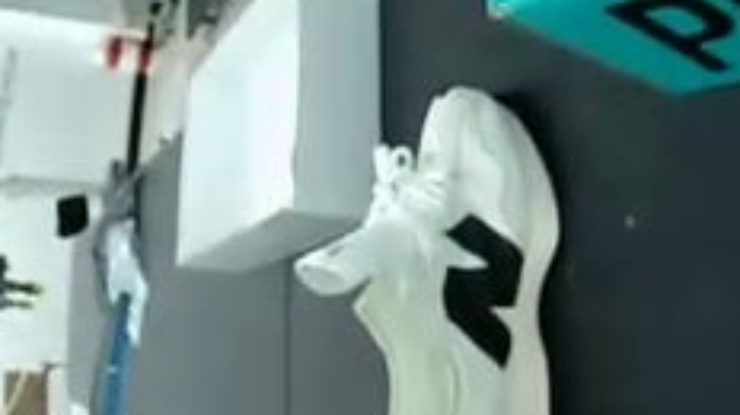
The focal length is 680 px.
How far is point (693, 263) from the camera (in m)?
0.384
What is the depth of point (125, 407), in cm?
164.2
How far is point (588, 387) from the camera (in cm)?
44.4
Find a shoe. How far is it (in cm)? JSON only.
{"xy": [448, 256], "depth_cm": 45.6}
